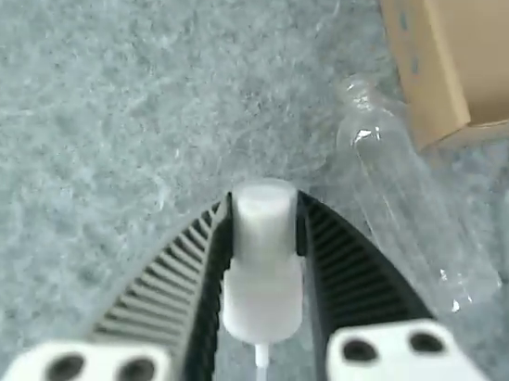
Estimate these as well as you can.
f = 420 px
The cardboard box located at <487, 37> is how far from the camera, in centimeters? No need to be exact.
24 cm.

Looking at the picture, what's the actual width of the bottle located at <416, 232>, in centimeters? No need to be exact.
4 cm.

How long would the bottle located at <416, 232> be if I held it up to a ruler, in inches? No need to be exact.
5 in.

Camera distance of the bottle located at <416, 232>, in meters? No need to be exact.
0.21 m.

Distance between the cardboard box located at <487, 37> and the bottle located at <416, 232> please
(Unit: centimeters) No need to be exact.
12 cm.

